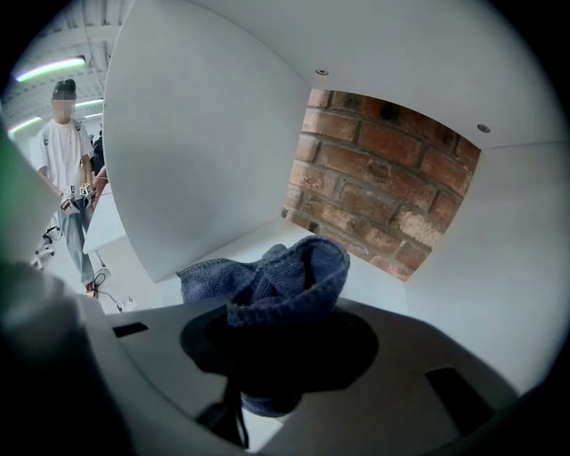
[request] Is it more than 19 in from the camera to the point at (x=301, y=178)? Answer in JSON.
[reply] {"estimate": false}
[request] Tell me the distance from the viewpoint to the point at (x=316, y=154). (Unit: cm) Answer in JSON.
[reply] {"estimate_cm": 26.4}
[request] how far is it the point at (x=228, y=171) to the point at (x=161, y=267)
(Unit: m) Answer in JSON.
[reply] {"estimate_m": 0.115}
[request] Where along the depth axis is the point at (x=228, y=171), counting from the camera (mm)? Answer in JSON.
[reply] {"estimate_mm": 123}
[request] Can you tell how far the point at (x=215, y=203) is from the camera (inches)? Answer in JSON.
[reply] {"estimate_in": 5.0}
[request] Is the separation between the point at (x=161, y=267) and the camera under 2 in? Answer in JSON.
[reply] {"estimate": false}
